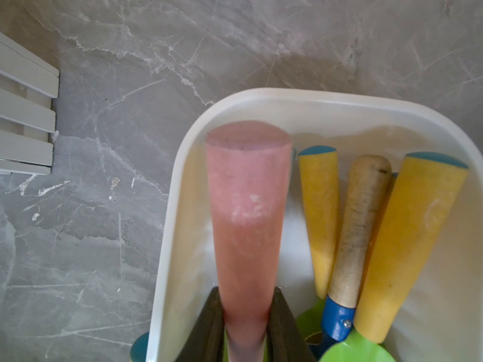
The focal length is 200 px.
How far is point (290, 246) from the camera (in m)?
0.166
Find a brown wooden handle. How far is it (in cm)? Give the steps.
Pixel: (369, 175)
Edges: (335, 302), (375, 155)
Span in pixels = √((375 − 335)² + (302 − 155)²) = 152 px
Actual span ≈ 8.8 cm
Distance = focal length × actual span ÷ span in pixels = 200 × 8.8 ÷ 152 = 11.6 cm
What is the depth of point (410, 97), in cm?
17.3
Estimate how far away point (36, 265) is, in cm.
17.7
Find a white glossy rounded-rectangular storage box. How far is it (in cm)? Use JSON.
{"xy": [442, 329], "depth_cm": 11.0}
